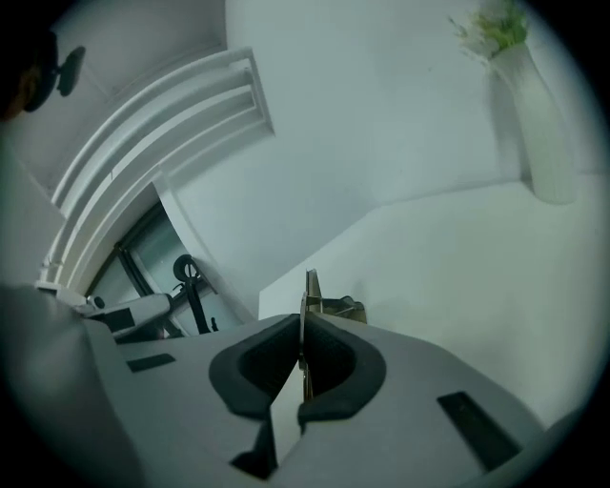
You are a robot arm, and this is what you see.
Q1. Depth reading at point (277, 148) (inches)? Use a full sentence.
A1. The distance between the camera and point (277, 148) comes out to 43.2 inches.

Q2. how far behind point (224, 257), depth-wise, is point (315, 244) (inches)? Use a full sentence.
A2. Measured from the camera, point (315, 244) sits behind point (224, 257) by 7.3 inches.

Q3. Does point (341, 118) fall at a range of less than 40 inches from the camera?
A3. yes

